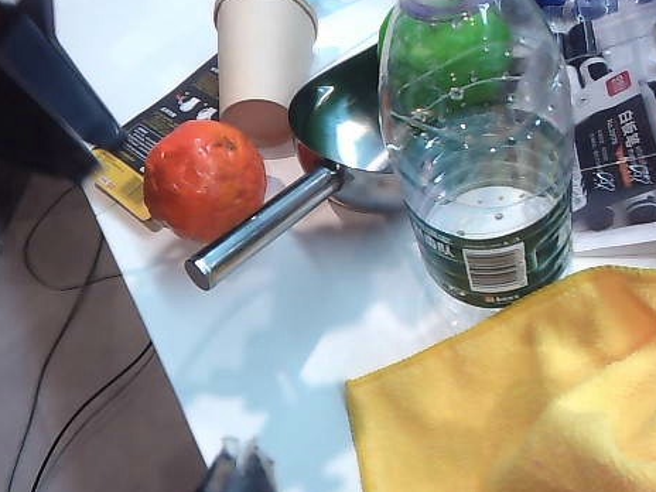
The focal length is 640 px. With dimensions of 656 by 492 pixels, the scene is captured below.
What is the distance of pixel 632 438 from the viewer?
213 mm

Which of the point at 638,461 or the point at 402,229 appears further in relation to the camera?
the point at 402,229

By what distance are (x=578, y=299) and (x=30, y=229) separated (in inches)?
65.70

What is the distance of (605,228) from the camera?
352mm

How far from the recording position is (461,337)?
0.312 metres

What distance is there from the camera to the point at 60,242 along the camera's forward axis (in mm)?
1616

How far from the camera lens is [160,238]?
0.439 m

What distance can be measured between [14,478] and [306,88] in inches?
47.91

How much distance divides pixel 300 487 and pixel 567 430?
0.483 feet

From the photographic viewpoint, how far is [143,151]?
47.3 cm

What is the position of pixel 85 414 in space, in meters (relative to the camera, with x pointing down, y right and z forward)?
(0.347, -0.498, 1.320)

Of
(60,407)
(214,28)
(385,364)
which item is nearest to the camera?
(385,364)

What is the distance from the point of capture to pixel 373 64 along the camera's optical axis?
42.0cm

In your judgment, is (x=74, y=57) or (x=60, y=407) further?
(x=60, y=407)

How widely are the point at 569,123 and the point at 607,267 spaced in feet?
0.189

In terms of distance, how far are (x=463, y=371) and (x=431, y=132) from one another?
0.433 ft

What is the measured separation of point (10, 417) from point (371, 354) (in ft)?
4.187

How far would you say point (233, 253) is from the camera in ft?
1.038

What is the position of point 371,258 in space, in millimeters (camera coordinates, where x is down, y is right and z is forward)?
(7, 25, 383)

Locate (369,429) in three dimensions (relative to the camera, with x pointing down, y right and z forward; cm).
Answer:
(8.9, 2.0, 32.0)

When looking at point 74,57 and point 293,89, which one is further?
point 74,57

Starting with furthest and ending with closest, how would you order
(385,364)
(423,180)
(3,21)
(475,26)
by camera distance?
(385,364) > (3,21) > (423,180) > (475,26)

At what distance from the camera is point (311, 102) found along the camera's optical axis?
403mm
